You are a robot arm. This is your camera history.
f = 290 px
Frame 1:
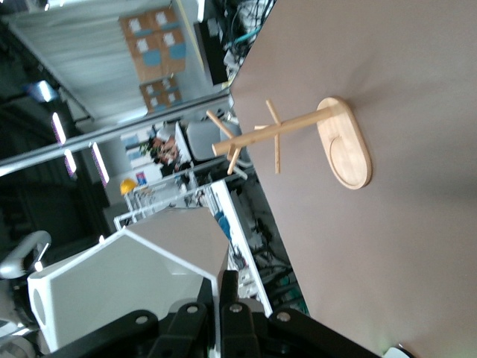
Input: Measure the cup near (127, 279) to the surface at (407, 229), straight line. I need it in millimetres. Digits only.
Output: 554
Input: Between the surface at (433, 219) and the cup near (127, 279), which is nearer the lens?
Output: cup near (127, 279)
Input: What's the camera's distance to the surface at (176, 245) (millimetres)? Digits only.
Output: 146
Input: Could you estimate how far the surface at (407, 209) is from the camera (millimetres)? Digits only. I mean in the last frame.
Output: 544
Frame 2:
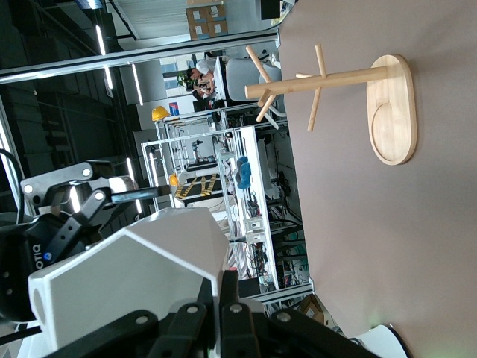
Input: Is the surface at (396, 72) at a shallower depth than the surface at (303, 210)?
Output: Yes
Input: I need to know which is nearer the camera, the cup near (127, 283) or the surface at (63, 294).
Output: surface at (63, 294)
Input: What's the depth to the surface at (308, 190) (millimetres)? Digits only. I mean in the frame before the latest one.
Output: 909
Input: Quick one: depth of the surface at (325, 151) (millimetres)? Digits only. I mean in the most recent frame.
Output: 942
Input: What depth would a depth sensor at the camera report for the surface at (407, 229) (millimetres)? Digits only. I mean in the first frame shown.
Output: 560
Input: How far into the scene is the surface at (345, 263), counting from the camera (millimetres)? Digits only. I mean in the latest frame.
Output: 946
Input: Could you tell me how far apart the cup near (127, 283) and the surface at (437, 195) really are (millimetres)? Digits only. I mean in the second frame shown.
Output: 523
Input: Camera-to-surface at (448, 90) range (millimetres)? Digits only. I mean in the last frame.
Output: 439
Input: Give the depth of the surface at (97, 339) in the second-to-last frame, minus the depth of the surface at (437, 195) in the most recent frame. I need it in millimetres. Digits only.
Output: -400
